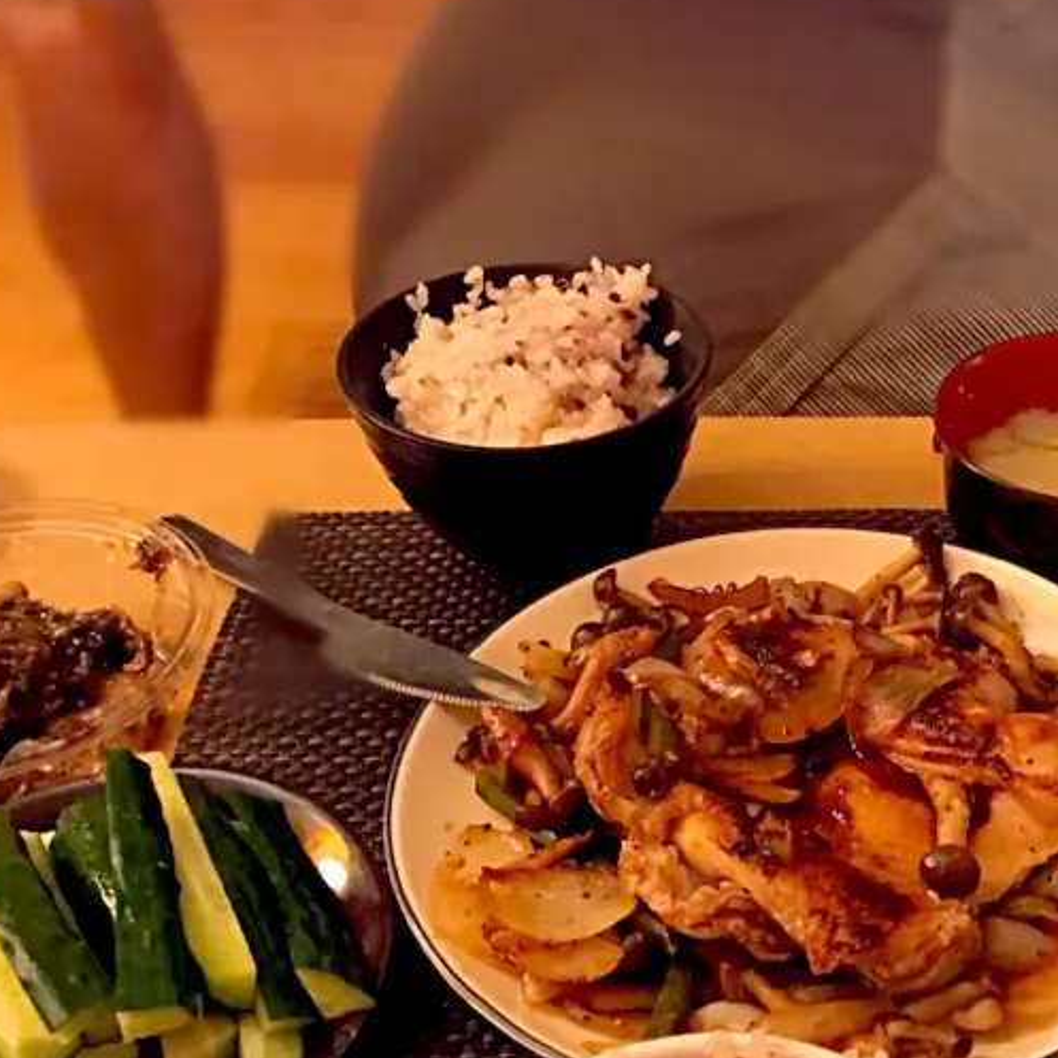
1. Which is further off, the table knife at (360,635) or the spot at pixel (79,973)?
the table knife at (360,635)
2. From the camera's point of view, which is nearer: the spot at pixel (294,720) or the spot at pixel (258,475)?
the spot at pixel (294,720)
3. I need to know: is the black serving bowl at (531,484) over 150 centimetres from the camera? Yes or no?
no
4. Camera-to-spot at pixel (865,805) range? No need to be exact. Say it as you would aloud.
sixty-one centimetres
